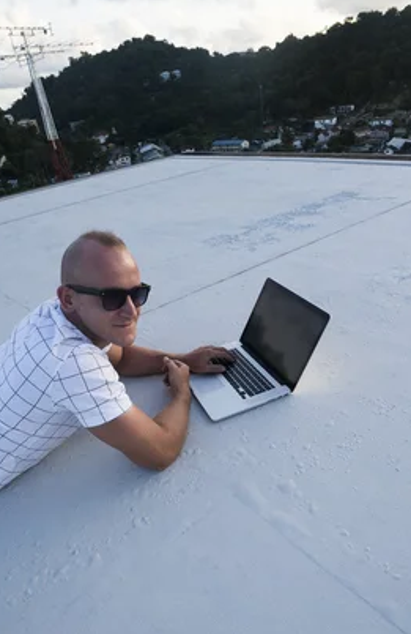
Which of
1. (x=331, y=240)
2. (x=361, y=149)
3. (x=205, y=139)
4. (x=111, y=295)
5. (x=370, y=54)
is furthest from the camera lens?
(x=370, y=54)

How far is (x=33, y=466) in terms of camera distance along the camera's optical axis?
1.29 m

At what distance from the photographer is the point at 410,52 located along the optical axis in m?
34.7

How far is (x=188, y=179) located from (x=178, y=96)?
118 feet

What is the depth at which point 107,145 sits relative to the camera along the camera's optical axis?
119ft

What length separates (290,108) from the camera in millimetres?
36351

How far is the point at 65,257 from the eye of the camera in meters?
1.16

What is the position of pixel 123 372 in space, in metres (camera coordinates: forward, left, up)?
(1.59, 0.27, -0.19)

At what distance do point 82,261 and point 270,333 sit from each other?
2.10 feet

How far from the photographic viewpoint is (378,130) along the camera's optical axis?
28.5 metres

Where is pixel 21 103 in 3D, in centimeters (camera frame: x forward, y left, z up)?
(4419, 1563, 1798)

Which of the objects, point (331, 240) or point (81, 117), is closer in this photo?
point (331, 240)

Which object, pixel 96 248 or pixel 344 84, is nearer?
pixel 96 248

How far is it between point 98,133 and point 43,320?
40.2 meters

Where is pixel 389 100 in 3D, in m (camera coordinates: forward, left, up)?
(34.84, -13.30, 15.39)

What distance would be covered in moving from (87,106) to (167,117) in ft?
23.1

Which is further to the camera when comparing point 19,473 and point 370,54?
point 370,54

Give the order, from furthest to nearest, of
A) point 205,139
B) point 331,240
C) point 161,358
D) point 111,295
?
point 205,139 > point 331,240 > point 161,358 > point 111,295

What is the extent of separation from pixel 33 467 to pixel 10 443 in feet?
0.54

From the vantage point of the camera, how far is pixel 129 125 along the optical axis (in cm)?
3760

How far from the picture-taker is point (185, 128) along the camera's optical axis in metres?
34.5

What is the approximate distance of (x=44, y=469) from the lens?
1284mm

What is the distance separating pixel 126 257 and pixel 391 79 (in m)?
40.4
